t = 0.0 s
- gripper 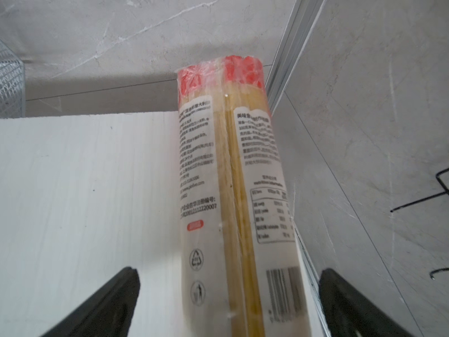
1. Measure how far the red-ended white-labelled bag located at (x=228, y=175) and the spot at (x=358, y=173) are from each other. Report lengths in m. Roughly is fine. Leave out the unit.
0.31
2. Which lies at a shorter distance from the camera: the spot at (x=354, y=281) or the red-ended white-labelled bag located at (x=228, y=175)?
red-ended white-labelled bag located at (x=228, y=175)
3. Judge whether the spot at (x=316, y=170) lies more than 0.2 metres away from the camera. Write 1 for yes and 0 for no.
1
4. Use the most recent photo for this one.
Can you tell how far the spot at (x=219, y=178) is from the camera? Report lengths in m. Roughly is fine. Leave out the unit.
0.13
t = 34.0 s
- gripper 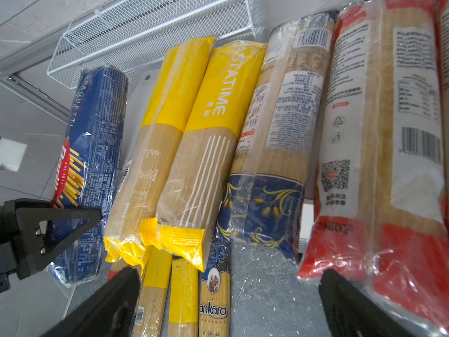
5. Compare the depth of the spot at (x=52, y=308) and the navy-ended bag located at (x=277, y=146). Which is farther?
spot at (x=52, y=308)
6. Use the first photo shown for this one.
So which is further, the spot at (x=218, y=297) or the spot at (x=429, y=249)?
spot at (x=429, y=249)
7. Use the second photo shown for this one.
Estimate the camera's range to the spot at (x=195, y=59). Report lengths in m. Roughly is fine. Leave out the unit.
0.26
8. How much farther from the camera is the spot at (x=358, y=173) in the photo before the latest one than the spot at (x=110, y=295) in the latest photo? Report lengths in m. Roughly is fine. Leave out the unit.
0.25
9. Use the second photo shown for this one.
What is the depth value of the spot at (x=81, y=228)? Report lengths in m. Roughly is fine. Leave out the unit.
0.25
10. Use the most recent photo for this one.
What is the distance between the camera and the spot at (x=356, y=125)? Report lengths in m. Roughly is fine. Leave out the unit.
0.15
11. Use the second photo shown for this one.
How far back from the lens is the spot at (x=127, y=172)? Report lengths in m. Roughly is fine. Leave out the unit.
0.23
